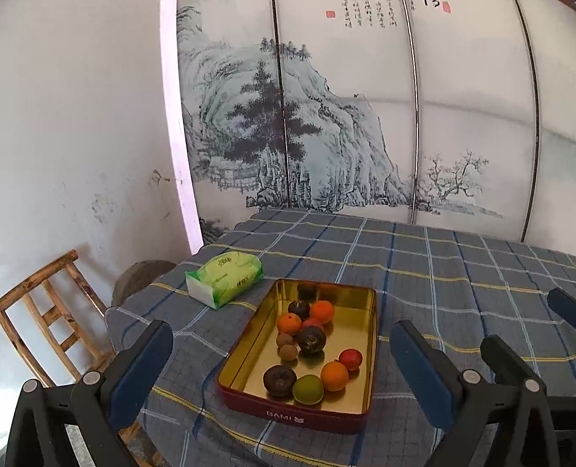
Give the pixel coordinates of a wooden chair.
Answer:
[52,319]

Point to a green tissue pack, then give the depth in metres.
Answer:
[224, 279], 0.455 metres

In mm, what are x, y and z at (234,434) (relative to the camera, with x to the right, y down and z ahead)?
(-60, 229, 224)

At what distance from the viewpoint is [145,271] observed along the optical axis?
988mm

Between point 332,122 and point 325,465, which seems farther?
point 332,122

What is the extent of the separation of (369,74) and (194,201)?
3.177ft

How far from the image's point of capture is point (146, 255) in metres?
1.06

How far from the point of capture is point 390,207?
0.93 metres

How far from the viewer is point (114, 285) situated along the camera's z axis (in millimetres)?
896

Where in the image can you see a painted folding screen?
(366,109)

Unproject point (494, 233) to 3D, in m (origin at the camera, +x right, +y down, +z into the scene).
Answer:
(0.792, -0.012, 0.756)

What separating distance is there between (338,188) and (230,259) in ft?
2.00

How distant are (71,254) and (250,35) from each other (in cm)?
104.0

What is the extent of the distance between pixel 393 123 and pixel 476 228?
503mm

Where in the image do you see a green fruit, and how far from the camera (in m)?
(308, 389), 0.254 m

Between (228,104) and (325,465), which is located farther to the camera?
(228,104)

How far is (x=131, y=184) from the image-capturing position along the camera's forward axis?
3.102ft

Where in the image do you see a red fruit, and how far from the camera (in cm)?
(350,359), 30.0 cm

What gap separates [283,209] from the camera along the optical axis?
0.98 metres

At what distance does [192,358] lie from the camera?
31.8 cm

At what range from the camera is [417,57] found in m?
0.67

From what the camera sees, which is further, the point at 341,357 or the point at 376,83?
the point at 376,83
